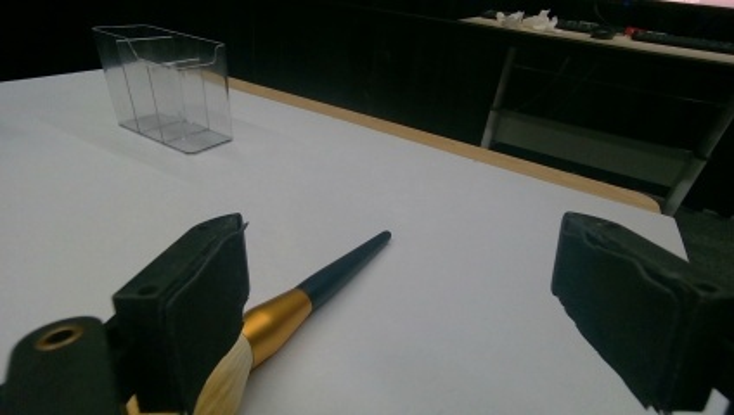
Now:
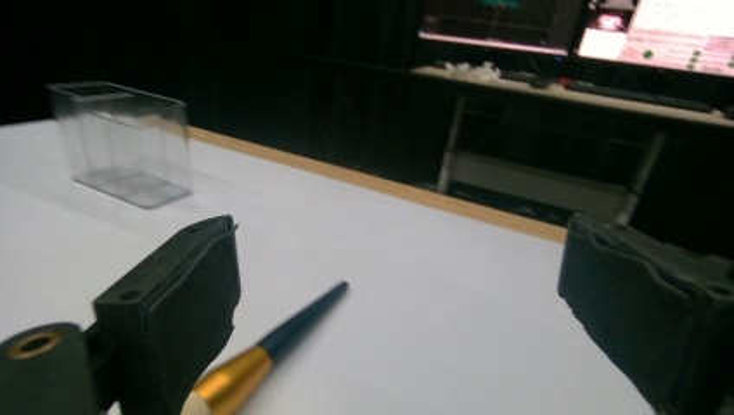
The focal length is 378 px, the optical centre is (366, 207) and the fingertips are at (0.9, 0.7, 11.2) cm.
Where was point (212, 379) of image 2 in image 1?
[254, 317]
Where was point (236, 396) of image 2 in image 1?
[276, 337]
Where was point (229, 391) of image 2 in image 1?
[270, 331]
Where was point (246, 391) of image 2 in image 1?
[286, 333]
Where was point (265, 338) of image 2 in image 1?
[307, 281]
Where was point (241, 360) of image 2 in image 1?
[282, 301]
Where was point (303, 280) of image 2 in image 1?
[345, 228]
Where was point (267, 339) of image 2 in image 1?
[308, 283]
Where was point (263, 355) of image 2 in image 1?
[304, 298]
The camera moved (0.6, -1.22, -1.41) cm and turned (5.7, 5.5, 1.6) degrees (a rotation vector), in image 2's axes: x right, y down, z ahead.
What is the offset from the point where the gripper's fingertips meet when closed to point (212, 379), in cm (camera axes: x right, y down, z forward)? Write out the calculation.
Same point in image 1: (254, 317)
Lens distortion: small, but there's too little parallax to triangulate reliably
Estimated depth: about 18.9 cm
Right of the camera = (x - centre x) * depth / focal length = (212 - 366) * 18.9 / 378 = -7.7 cm
Down from the camera = (y - centre y) * depth / focal length = (379 - 207) * 18.9 / 378 = 8.6 cm
Offset = (right, down, depth) - fingertips = (-7.7, 8.6, 18.9) - (0.9, 0.7, 11.2) = (-8.6, 7.9, 7.7) cm
Is that point where the fingertips would close? no
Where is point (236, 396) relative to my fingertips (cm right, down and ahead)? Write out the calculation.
Same point in image 1: (276, 337)
Lens distortion: small, but there's too little parallax to triangulate reliably
Estimated depth: about 19.2 cm
Right of the camera = (x - centre x) * depth / focal length = (236 - 366) * 19.2 / 378 = -6.6 cm
Down from the camera = (y - centre y) * depth / focal length = (396 - 207) * 19.2 / 378 = 9.6 cm
Offset = (right, down, depth) - fingertips = (-6.6, 9.6, 19.2) - (0.9, 0.7, 11.2) = (-7.5, 8.9, 8.0) cm
Is that point where the fingertips would close? no
